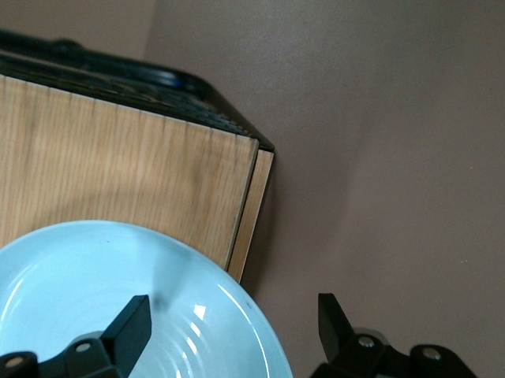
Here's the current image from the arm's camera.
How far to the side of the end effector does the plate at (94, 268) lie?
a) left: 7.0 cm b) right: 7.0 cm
a
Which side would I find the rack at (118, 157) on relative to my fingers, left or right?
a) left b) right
a
